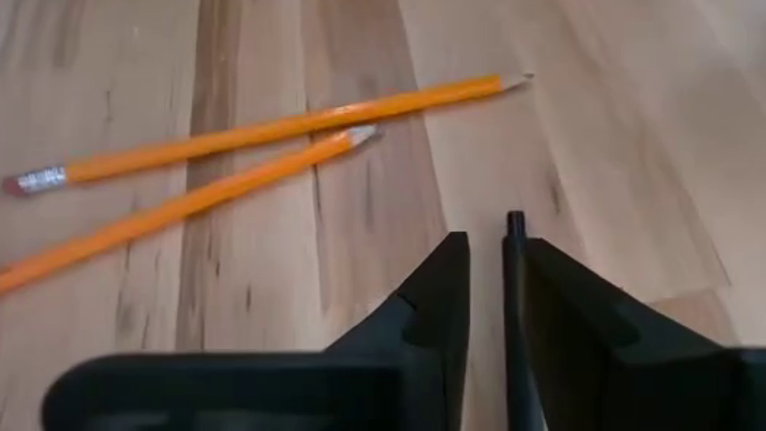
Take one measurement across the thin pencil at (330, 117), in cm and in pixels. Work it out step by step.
Real size ≈ 19.5 cm
Edge pixels: (3, 187), (529, 75)
Size in the image = √((529 - 3)² + (187 - 75)²) = 538 px
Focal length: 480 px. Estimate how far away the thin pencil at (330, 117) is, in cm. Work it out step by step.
Distance from the camera = focal length · real size / size in the image = 480 · 19.5 / 538 = 17.4 cm
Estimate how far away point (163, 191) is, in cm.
16.5
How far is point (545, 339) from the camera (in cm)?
8.1
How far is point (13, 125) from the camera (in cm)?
17.7
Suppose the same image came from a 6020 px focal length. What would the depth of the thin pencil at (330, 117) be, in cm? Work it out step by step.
Distance from the camera = focal length · real size / size in the image = 6020 · 19.5 / 538 = 218.2 cm
